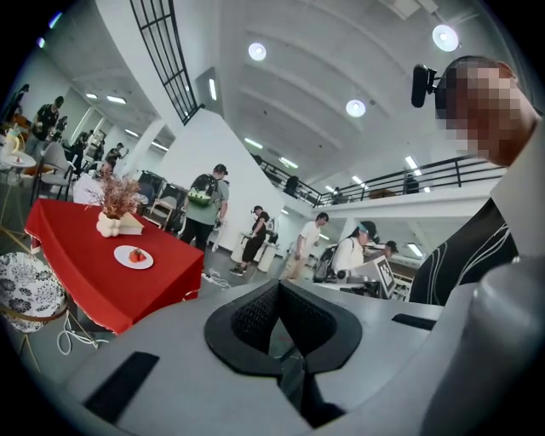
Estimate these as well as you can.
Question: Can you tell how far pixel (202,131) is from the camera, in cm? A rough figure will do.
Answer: 314

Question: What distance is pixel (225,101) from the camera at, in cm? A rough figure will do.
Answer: 401

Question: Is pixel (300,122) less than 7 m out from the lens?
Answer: yes

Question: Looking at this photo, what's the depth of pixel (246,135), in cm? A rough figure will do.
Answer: 543

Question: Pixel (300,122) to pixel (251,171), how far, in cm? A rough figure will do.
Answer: 297

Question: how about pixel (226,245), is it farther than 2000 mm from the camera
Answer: yes

